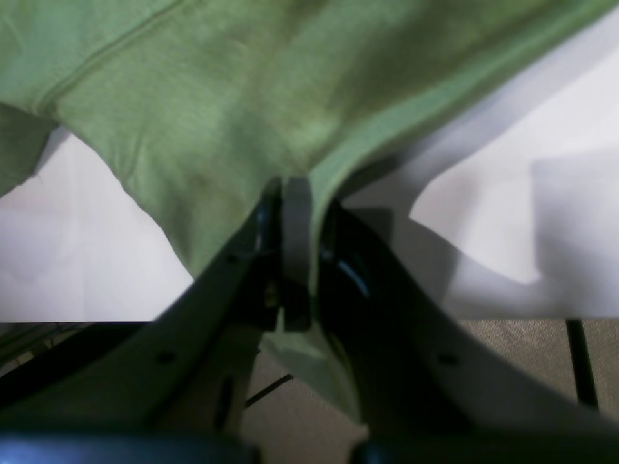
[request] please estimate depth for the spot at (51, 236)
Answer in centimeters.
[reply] It's roughly 24.5 cm from the lens.
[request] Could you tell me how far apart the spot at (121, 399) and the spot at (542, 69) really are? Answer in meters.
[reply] Close to 0.103 m.
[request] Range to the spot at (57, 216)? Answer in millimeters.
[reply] It's about 229 mm away.
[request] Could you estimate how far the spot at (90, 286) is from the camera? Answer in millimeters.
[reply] That's 241 mm.
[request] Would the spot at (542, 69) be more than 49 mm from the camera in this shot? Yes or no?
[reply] yes
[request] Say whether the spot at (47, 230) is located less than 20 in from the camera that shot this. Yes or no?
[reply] yes
